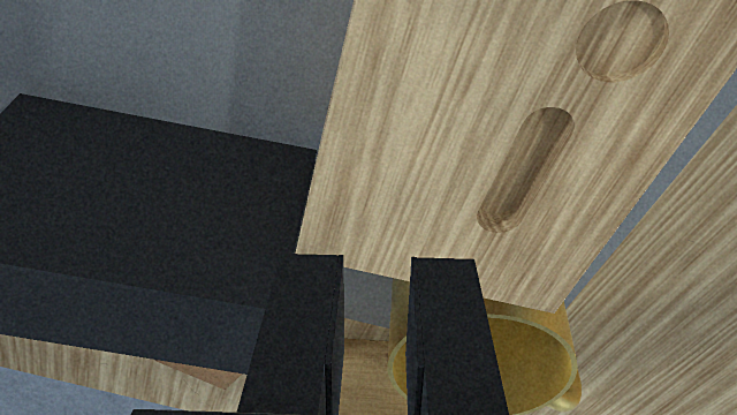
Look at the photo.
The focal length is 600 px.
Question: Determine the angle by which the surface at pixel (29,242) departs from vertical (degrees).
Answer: 0°.

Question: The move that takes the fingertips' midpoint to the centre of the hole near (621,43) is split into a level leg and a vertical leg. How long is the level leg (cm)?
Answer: 5.7 cm.

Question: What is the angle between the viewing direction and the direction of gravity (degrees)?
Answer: 42°.

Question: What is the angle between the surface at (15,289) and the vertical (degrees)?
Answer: 90°.

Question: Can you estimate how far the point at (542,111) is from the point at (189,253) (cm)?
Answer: 12.2 cm.

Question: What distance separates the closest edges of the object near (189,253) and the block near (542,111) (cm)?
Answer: 1.1 cm.

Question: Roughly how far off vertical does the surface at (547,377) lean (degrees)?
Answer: 0°.

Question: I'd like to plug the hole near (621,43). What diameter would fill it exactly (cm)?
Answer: 2.0 cm.

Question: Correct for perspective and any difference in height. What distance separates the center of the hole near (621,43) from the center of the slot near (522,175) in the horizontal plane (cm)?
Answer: 4.3 cm.

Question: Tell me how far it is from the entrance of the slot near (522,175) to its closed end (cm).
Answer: 0.9 cm.

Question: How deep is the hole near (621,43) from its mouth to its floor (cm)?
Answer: 0.3 cm.

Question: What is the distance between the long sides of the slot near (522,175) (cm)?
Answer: 1.4 cm.

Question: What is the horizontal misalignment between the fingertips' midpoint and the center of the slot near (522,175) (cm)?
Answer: 4.1 cm.

